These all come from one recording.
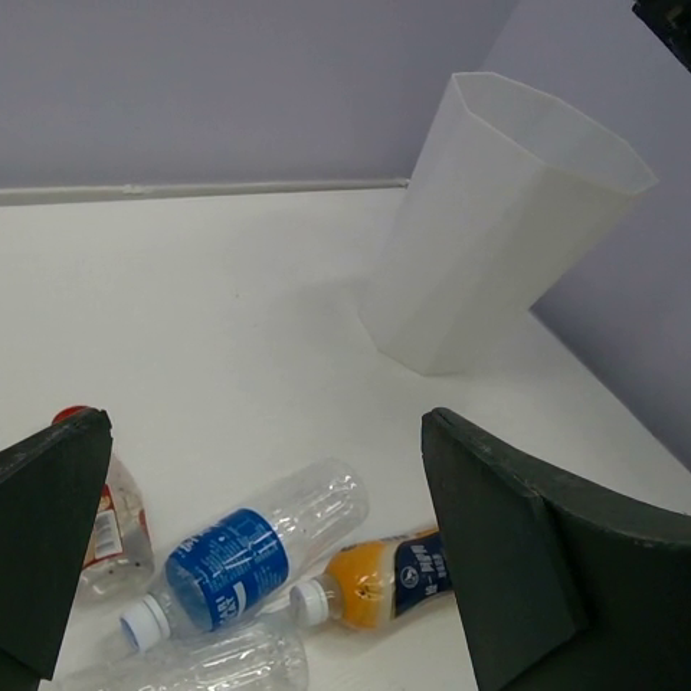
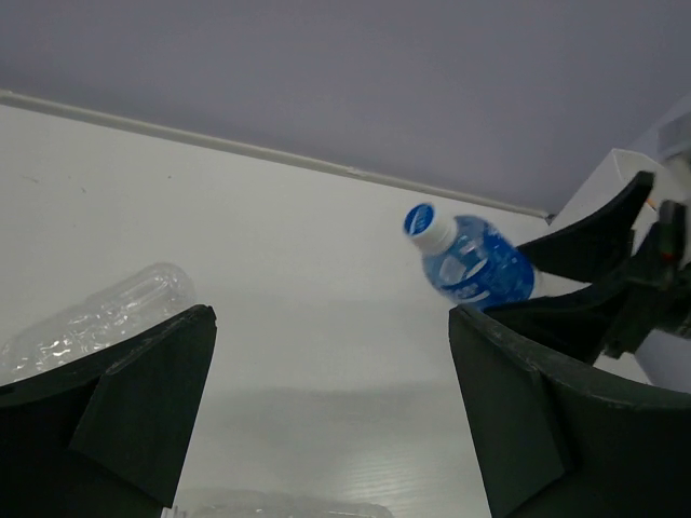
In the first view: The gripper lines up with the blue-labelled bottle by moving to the left.
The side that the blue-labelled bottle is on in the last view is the right.
